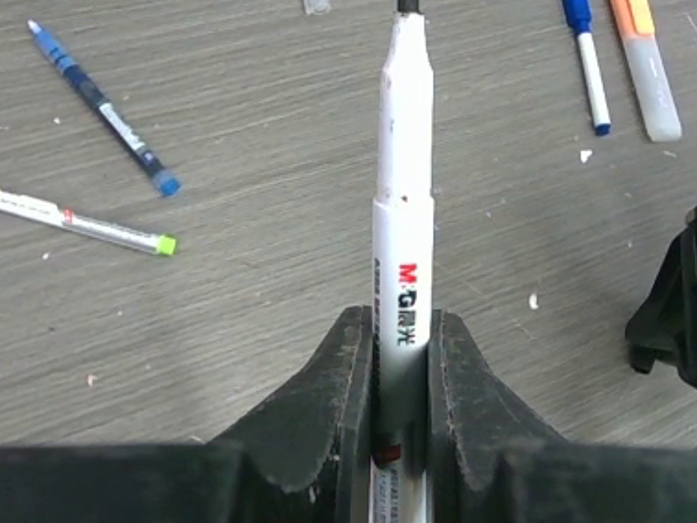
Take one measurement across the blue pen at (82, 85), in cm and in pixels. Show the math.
Actual size ≈ 12.1 cm
Endpoints: (27, 21), (174, 192)
Apparent size = √((174 − 27)² + (192 − 21)²) = 225 px
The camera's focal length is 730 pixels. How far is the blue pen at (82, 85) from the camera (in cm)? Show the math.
Depth = focal length × actual size ÷ apparent size = 730 × 12.1 ÷ 225 = 39.3 cm
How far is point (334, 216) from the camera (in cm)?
40.0
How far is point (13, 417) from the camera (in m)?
0.327
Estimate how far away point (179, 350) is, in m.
0.356
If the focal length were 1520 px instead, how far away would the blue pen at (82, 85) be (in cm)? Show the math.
Depth = focal length × actual size ÷ apparent size = 1520 × 12.1 ÷ 225 = 81.7 cm
